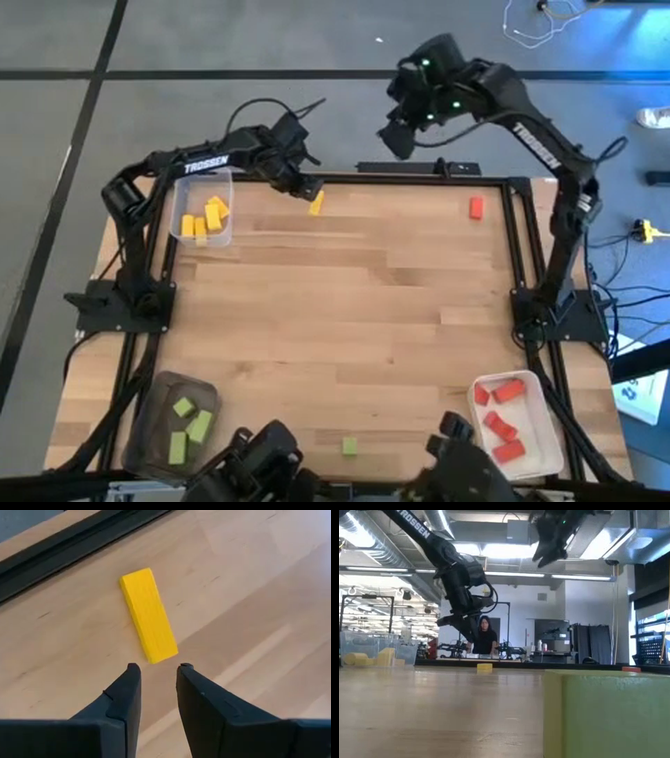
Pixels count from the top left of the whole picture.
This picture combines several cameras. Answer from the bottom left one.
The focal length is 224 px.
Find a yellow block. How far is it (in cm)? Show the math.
Position in the image: (148, 613)
Edges: (134, 572), (163, 659)
Span in pixels = sqrt((163 - 134)**2 + (659 - 572)**2) = 92 px
Actual span ~ 7.2 cm
Depth = focal length * actual span / span in pixels = 224 * 7.2 / 92 = 17.5 cm
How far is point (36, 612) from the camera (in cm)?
16.1
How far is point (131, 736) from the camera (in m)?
0.074
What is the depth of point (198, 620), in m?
0.200
